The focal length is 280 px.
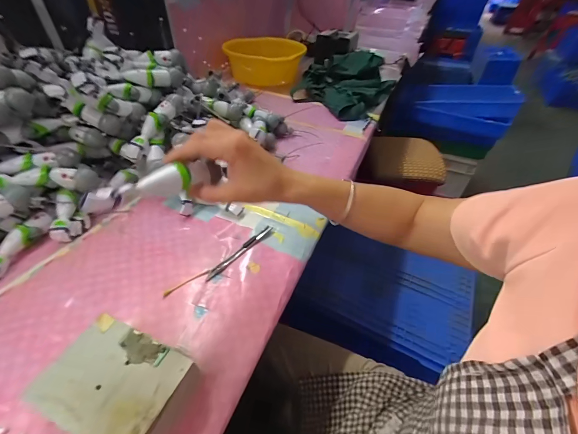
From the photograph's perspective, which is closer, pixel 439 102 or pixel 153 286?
pixel 153 286

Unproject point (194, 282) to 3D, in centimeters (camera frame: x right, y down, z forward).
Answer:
(-13.8, 9.5, 41.2)

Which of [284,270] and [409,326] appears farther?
[409,326]

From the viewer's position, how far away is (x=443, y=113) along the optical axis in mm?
1418

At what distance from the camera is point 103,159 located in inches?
21.81

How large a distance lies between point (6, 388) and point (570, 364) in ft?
1.612

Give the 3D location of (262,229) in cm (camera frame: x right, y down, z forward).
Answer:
(-4.6, 2.2, 49.0)

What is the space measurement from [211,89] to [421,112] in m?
1.189

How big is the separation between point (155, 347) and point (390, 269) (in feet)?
2.615

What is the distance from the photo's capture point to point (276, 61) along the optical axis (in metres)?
0.954

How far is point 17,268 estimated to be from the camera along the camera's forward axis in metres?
0.417

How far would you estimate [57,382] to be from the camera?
26.2 cm

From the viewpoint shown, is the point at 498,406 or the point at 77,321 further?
the point at 77,321

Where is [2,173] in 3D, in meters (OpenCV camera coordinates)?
(-0.434, -0.066, 0.431)

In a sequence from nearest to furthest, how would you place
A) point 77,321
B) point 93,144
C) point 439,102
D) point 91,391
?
point 91,391 < point 77,321 < point 93,144 < point 439,102

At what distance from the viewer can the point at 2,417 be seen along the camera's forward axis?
283 mm

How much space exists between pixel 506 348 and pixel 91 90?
0.637m

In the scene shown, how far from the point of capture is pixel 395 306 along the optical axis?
0.853 m

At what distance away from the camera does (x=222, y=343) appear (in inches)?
13.66

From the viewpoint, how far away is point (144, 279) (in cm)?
41.1

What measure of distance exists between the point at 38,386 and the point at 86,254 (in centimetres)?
22.4

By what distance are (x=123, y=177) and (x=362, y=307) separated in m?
0.707

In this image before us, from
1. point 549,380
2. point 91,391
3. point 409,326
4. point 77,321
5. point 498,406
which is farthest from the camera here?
point 409,326
